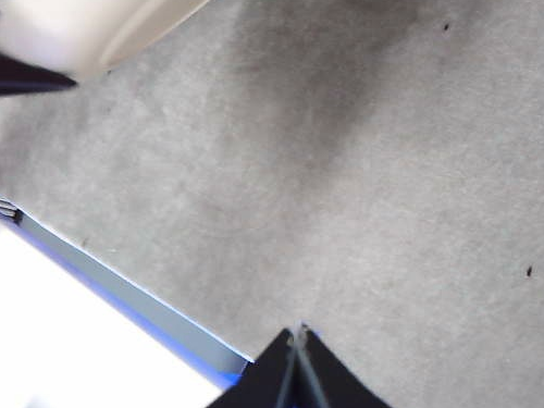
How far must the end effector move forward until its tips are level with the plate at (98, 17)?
around 3.8 in
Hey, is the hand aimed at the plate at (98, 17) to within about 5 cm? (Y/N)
N
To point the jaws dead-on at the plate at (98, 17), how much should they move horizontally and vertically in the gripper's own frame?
left by 3.1 in, then up by 3.4 in
